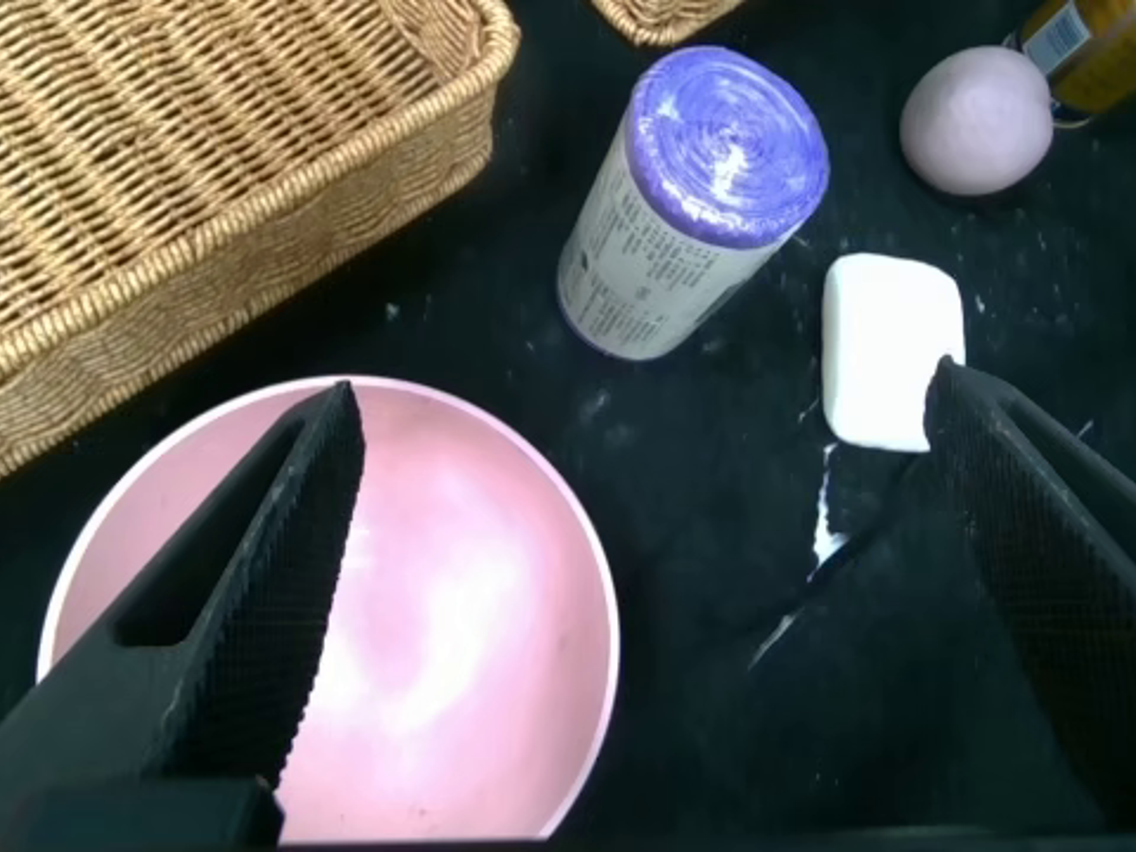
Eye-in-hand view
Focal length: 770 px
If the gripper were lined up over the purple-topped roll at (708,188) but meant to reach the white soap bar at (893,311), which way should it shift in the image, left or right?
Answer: Right
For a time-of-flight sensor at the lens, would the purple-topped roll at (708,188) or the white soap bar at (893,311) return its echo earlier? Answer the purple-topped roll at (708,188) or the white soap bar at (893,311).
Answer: The purple-topped roll
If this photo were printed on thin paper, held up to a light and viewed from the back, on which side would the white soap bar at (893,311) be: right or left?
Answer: Left
